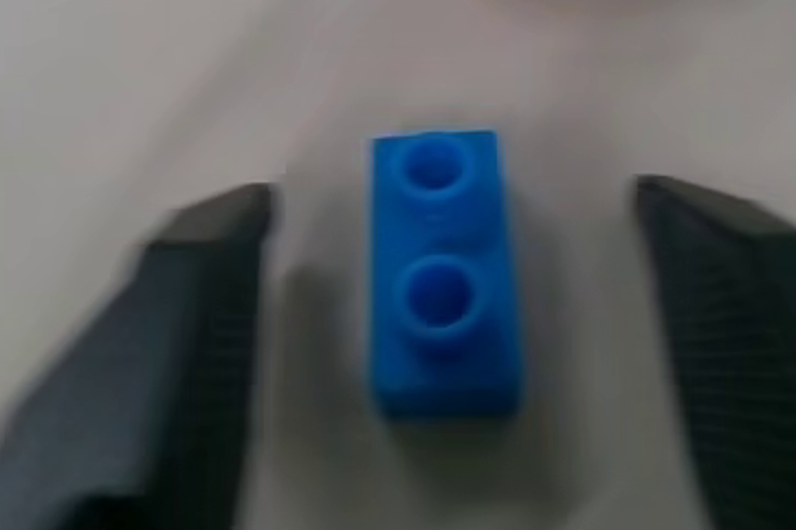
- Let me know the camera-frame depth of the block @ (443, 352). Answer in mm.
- The camera is 89 mm from the block @ (443, 352).
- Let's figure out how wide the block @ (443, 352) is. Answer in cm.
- Maybe 1.5 cm.
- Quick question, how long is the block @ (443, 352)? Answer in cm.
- I'd put the block @ (443, 352) at 3.2 cm.
